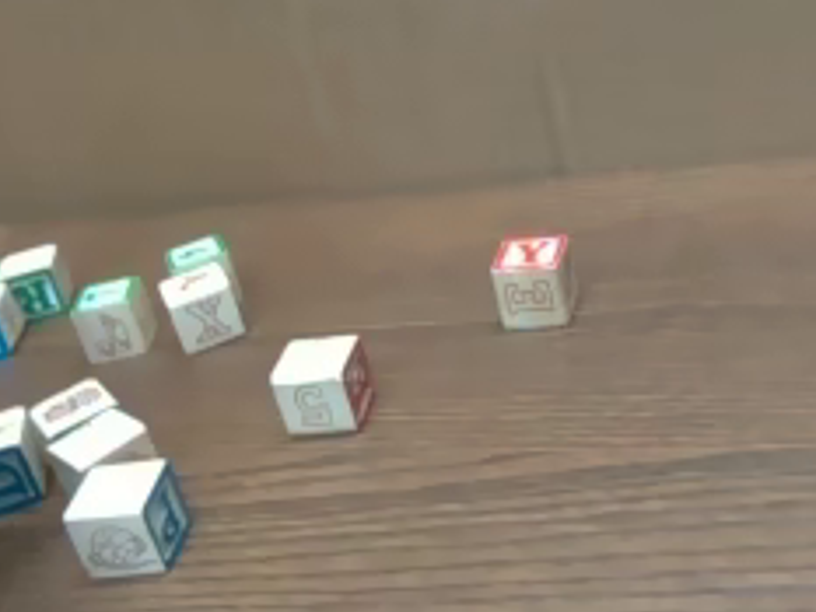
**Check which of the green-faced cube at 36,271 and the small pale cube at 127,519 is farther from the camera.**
green-faced cube

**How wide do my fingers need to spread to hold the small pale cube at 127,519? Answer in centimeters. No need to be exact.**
4

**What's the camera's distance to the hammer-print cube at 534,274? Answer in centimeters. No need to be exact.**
50

